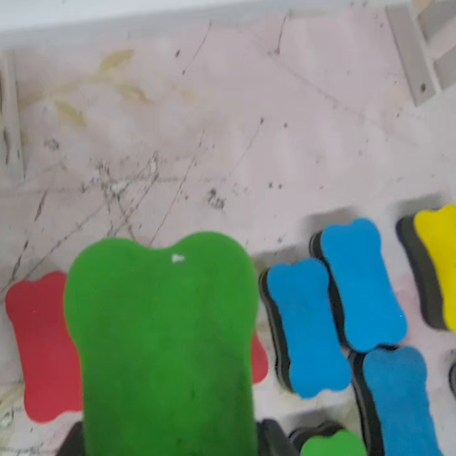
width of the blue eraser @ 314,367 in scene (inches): 1.4
